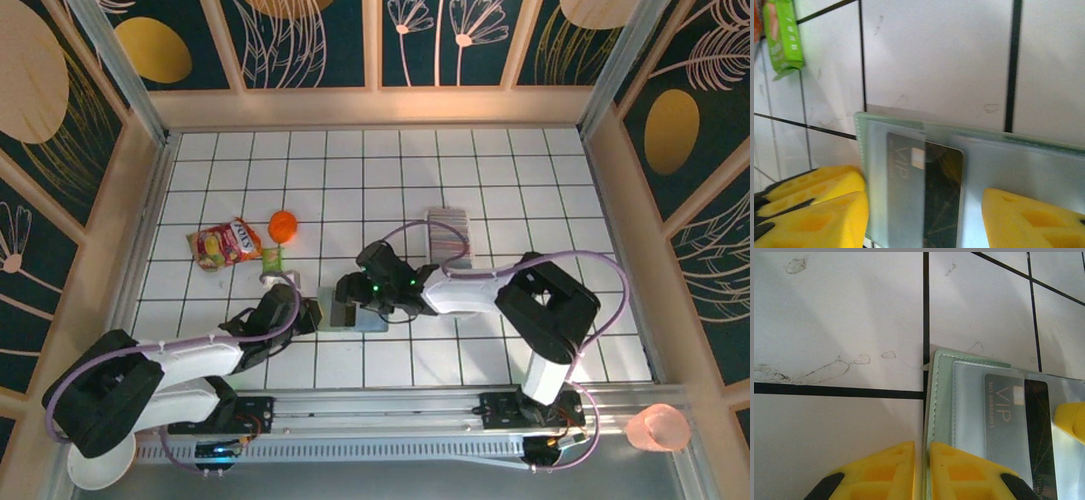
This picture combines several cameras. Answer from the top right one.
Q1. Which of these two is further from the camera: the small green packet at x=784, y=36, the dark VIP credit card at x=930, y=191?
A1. the small green packet

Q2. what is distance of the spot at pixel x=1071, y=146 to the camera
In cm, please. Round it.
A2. 8cm

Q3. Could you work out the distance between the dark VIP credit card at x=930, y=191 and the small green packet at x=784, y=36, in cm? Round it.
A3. 18cm

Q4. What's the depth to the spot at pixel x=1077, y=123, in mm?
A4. 76mm

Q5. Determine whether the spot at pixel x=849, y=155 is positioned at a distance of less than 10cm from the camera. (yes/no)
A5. no

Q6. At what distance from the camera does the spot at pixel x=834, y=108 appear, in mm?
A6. 175mm

